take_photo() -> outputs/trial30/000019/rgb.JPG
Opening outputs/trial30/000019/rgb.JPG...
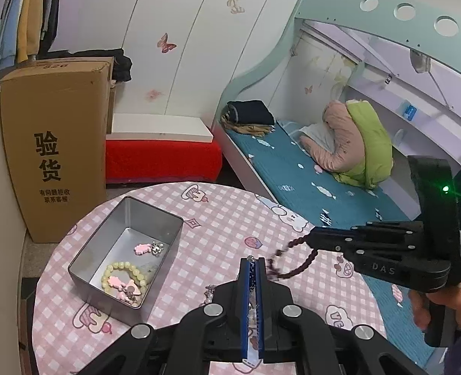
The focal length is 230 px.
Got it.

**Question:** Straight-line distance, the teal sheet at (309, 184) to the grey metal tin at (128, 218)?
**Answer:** 113.8 centimeters.

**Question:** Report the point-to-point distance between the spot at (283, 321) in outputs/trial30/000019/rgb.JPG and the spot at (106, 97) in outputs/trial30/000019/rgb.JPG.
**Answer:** 104.0 centimeters.

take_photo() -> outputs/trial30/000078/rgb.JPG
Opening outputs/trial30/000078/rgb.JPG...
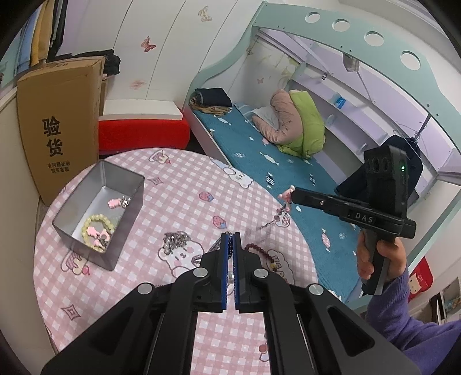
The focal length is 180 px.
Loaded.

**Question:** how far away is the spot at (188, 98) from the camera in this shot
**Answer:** 145.1 centimeters.

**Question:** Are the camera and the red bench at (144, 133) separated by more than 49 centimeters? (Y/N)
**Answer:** Y.

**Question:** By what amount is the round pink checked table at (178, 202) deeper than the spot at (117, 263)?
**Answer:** 13.0 centimeters.

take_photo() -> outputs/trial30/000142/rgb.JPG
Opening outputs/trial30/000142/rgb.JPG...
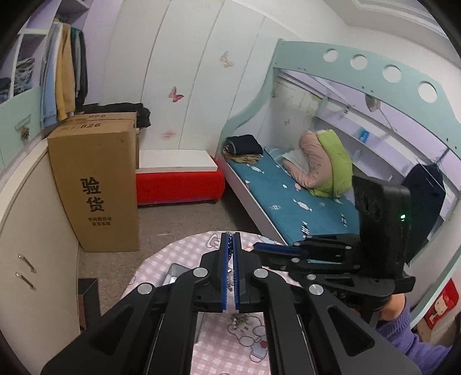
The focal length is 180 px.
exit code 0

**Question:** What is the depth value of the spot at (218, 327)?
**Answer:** 29.4 centimeters.

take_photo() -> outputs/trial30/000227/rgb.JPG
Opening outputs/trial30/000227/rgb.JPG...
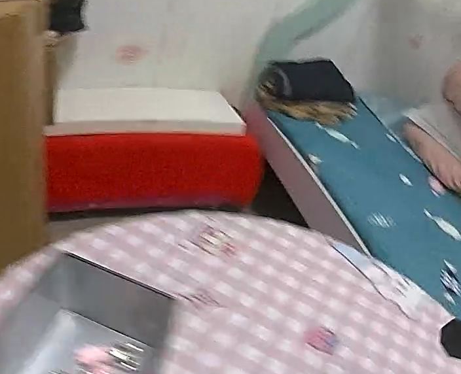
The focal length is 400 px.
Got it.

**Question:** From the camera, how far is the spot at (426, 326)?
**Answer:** 36.8 centimeters.

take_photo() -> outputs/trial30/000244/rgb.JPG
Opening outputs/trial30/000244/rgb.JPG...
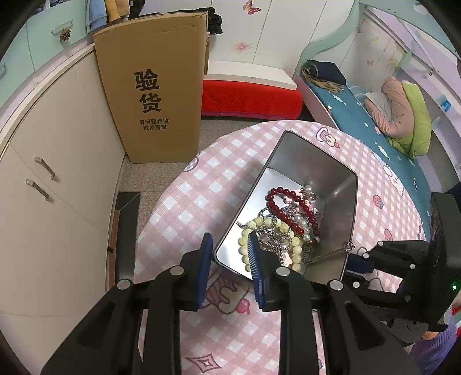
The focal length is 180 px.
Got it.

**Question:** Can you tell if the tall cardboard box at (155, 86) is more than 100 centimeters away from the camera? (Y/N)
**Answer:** N.

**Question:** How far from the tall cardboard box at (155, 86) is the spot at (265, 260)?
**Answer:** 77.9 centimeters.

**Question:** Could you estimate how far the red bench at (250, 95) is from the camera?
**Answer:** 108.0 centimeters.

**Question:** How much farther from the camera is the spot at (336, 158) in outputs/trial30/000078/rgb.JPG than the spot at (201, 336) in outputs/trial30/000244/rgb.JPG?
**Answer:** 149.5 centimeters.

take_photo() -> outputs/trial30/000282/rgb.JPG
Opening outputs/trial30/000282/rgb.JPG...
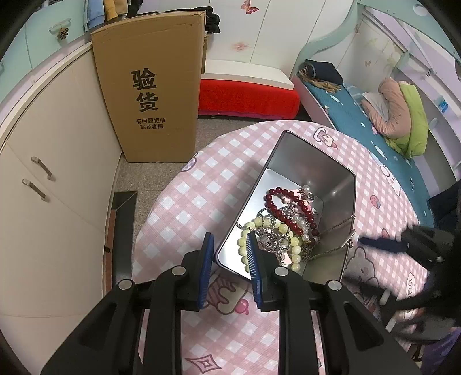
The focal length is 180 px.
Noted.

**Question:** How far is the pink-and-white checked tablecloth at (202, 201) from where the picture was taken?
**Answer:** 19.0 centimeters.

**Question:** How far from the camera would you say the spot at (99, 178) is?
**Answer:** 67.1 centimeters.

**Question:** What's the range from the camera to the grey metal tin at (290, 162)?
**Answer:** 19.9 centimeters.

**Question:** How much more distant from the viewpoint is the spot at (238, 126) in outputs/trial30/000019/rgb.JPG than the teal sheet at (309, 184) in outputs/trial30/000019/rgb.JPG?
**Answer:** 24.3 centimeters.

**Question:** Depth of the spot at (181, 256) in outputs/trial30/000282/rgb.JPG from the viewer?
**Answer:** 15.9 centimeters.

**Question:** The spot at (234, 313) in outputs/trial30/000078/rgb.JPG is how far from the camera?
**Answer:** 23.5 centimeters.

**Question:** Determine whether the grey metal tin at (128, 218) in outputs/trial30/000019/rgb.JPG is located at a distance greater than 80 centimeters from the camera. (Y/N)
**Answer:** N.

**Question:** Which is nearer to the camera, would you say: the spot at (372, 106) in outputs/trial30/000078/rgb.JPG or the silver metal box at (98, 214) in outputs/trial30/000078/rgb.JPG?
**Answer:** The silver metal box at (98, 214) in outputs/trial30/000078/rgb.JPG.

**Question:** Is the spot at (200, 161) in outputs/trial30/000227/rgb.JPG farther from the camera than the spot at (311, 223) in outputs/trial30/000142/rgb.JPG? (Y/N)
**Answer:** Y.

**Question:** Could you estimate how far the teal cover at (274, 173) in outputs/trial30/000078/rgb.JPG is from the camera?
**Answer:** 118.3 centimeters.

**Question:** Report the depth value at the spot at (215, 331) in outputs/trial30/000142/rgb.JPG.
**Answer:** 28.5 centimeters.

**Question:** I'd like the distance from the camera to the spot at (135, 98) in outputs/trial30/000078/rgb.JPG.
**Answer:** 121.6 centimeters.

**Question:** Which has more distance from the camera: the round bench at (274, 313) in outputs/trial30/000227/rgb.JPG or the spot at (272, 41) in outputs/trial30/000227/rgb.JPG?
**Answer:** The spot at (272, 41) in outputs/trial30/000227/rgb.JPG.

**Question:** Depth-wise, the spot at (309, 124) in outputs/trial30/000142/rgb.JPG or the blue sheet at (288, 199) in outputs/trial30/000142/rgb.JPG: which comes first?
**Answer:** The blue sheet at (288, 199) in outputs/trial30/000142/rgb.JPG.

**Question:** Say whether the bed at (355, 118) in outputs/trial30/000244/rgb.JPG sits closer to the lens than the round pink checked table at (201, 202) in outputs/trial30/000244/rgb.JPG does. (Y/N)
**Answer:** N.

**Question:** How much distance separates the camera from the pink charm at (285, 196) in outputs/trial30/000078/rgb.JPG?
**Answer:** 21.9 centimeters.

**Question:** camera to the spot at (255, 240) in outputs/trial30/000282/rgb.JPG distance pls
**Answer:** 11.1 centimeters.

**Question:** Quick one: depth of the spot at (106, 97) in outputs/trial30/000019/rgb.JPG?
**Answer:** 84.1 centimeters.

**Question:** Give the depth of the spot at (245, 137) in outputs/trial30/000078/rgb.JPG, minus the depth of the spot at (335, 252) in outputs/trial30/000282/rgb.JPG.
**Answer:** 125.7 centimeters.

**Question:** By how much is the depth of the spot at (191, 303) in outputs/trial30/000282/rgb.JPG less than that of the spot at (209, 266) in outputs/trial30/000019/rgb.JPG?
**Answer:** 27.3 centimeters.

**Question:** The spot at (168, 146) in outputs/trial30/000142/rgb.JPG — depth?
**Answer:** 149.6 centimeters.

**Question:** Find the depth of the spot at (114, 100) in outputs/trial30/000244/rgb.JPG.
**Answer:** 60.2 centimeters.

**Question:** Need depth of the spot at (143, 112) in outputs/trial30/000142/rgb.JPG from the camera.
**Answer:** 101.3 centimeters.

